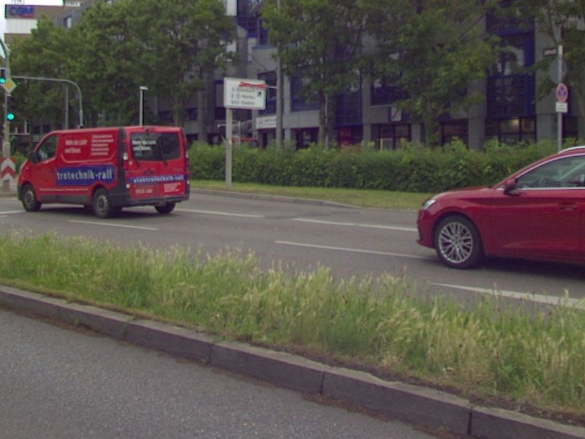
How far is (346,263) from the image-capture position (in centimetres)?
1047

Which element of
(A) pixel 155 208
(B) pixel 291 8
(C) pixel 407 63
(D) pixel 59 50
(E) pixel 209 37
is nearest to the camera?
(A) pixel 155 208

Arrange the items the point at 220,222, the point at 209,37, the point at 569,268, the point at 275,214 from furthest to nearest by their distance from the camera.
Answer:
the point at 209,37, the point at 275,214, the point at 220,222, the point at 569,268

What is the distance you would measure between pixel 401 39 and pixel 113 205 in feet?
62.3

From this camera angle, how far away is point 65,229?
53.5 feet

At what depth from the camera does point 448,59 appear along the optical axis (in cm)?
3021

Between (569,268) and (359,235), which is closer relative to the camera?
(569,268)

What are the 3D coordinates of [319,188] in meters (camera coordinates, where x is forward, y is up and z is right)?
(28.11, 1.13, 0.98)

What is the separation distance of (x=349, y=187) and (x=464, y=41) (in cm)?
917

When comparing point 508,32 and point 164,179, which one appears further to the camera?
point 508,32

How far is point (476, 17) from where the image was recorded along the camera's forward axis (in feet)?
98.2

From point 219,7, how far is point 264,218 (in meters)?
34.5

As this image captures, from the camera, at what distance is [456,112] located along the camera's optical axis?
3627 centimetres

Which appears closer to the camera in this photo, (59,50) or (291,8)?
(291,8)

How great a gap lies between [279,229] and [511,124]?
81.0ft

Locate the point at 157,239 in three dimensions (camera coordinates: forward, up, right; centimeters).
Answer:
(1382, -35, -244)

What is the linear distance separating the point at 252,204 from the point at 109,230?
6.42 meters

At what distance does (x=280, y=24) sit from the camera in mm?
36504

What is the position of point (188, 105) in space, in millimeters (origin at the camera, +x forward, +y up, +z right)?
(49166, 7205, -6796)

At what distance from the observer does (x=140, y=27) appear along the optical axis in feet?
160

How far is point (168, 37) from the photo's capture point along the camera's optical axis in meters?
47.9

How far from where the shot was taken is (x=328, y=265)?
1041 centimetres

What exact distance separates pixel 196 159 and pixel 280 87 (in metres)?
24.1
